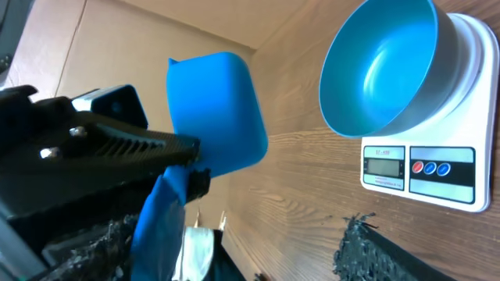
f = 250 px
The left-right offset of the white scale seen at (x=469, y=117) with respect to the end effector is 218mm right.
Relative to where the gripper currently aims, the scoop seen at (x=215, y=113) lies 17mm left and 29mm up.
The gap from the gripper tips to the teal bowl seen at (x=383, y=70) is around 333mm.
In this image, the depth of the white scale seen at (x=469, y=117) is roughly 248mm.
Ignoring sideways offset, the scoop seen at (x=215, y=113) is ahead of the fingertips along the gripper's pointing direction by 53mm.
